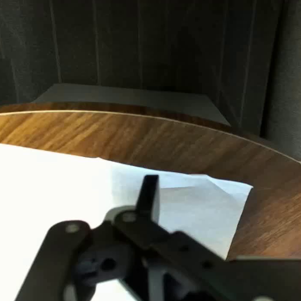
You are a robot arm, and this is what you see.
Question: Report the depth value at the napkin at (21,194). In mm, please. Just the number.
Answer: 244

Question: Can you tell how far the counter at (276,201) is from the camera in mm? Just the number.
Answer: 255

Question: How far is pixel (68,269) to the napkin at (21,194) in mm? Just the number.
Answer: 169

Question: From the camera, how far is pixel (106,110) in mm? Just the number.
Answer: 224

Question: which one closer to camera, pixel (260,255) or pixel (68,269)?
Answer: pixel (68,269)

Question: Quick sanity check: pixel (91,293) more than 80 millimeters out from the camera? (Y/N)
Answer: Y

